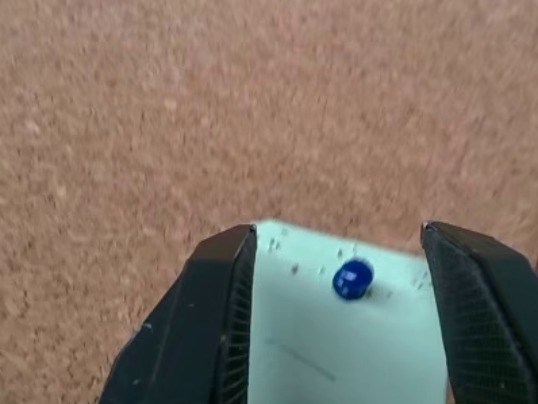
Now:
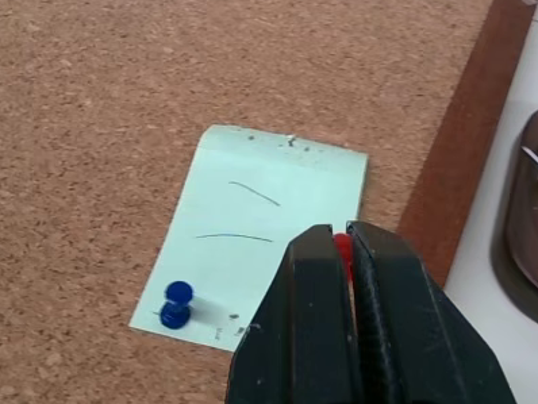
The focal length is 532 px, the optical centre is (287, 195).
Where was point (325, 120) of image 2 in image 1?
[388, 217]
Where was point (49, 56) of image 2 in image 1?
[10, 116]
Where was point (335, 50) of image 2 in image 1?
[396, 102]
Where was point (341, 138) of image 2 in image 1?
[412, 247]
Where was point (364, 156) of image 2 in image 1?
hidden
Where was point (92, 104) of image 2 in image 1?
[67, 195]
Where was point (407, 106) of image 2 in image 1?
[499, 190]
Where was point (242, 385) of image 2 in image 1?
on the gripper
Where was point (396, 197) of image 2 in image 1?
hidden
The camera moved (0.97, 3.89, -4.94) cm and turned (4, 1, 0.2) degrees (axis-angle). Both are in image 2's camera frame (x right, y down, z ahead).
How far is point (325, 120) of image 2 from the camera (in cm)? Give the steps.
Match in image 1: (388, 217)
Lens distortion: small
With the camera's turn undone = (388, 217) rotated by (-4, -1, -0.2) degrees = (379, 254)
Disparity in y = 254 - 120 = 134 px
Pixels from centre = 254 - 195 = 59 px
Depth = (focal length × move down - pixels from centre × move ahead) / disparity = (532 × 3.89 - 59 × (-4.94)) / 134 = (2069.48 - (-291.46)) / 134 = 2360.94 / 134 = 17.6 cm
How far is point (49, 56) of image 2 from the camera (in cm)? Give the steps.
Match in image 1: (10, 116)
Lens distortion: small
With the camera's turn undone = (10, 116) rotated by (-4, -1, -0.2) degrees = (0, 154)
Disparity in y = 154 - 56 = 98 px
Pixels from centre = 154 - 195 = -41 px
Depth = (focal length × move down - pixels from centre × move ahead) / disparity = (532 × 3.89 - (-41) × (-4.94)) / 98 = (2069.48 - 202.54) / 98 = 1866.94 / 98 = 19.1 cm
